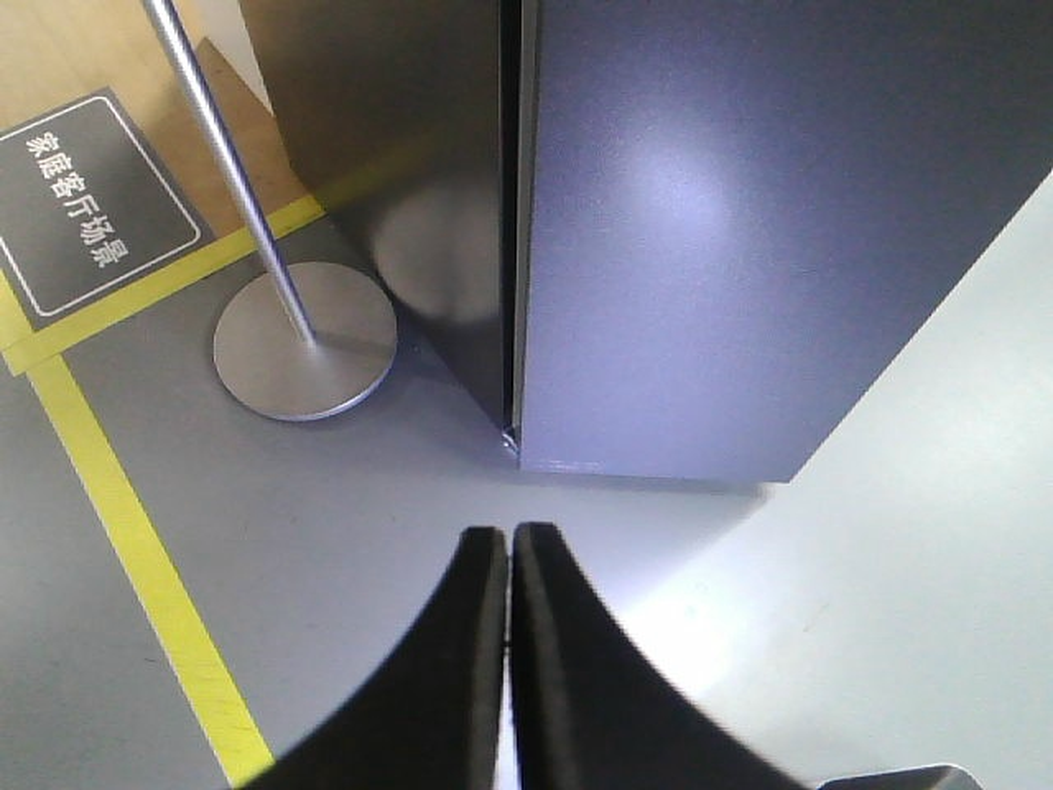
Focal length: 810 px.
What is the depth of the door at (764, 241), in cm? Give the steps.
Physical size ≈ 34.7 cm
Endpoints: (530, 241), (991, 241)
Apparent size = 991 - 530 = 461 px
Distance from the camera = focal length · physical size / apparent size = 810 · 34.7 / 461 = 61.0 cm
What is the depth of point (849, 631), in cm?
101.7
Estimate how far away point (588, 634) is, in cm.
8.4
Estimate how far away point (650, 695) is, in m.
0.070
